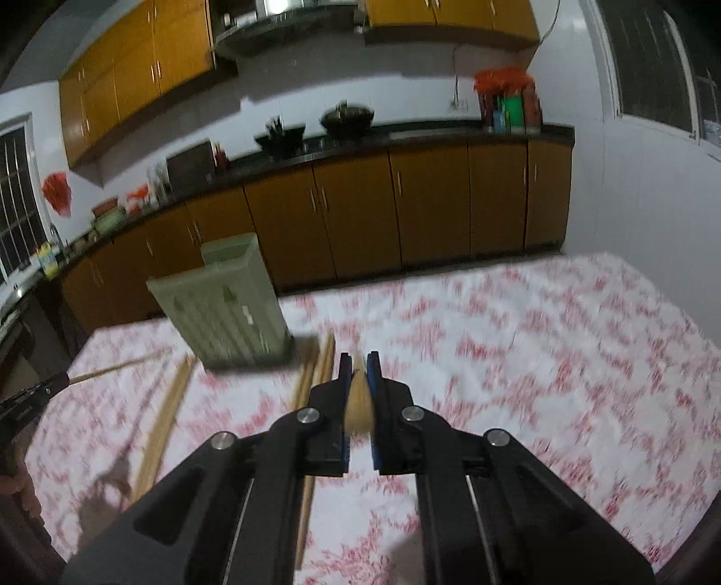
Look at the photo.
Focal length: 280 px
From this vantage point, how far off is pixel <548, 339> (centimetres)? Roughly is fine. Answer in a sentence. The estimated depth of pixel <548, 339> from the camera is 28 centimetres.
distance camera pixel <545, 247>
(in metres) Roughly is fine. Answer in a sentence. Seen from the camera, pixel <545, 247> lies at a depth of 1.55 metres.
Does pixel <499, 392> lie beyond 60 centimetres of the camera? no
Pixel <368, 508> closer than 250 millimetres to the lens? yes
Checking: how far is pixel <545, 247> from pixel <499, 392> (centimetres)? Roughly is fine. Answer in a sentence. In the real scene, pixel <545, 247> and pixel <499, 392> are separated by 178 centimetres, point to point.
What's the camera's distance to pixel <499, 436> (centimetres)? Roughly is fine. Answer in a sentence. Pixel <499, 436> is at a depth of 6 centimetres.
